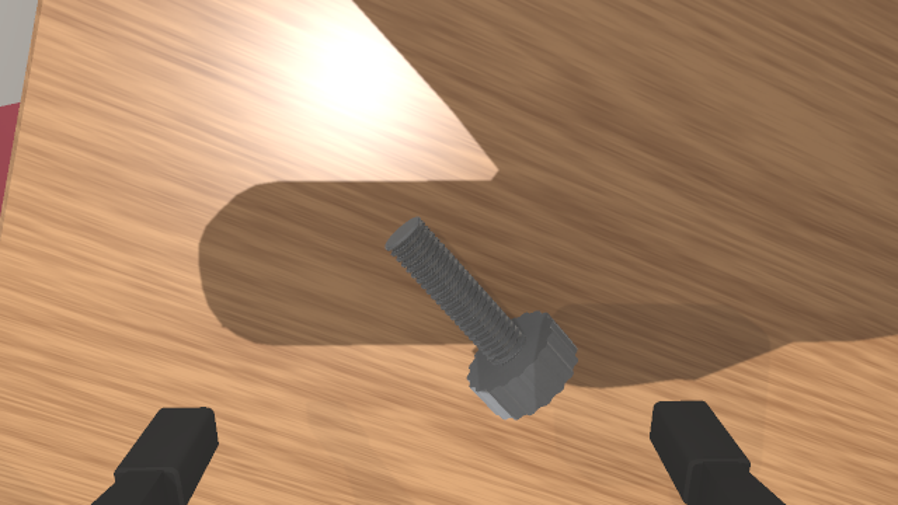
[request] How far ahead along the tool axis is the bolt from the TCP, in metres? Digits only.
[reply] 0.027
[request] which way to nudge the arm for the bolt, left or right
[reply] right
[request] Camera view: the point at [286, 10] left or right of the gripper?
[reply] left
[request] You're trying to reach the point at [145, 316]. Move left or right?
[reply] left
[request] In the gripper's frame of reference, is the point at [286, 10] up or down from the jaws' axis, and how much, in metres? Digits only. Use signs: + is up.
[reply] 0.069
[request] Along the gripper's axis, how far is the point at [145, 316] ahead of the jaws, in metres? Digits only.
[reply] 0.043
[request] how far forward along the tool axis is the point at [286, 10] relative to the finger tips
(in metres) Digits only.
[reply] 0.041
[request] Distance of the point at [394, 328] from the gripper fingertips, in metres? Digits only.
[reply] 0.044
